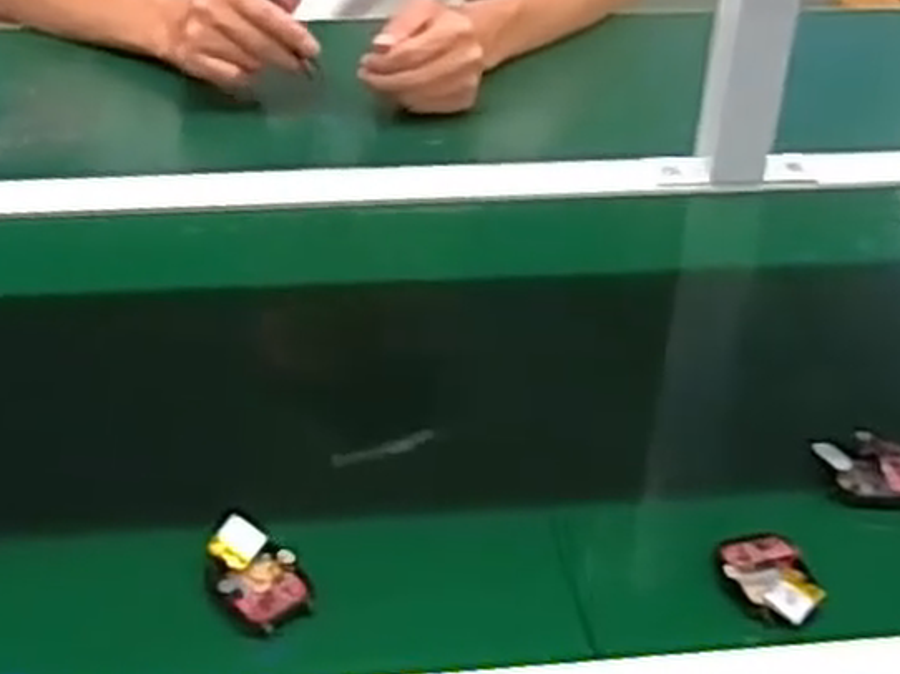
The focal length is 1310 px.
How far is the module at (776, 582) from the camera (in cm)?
59.7
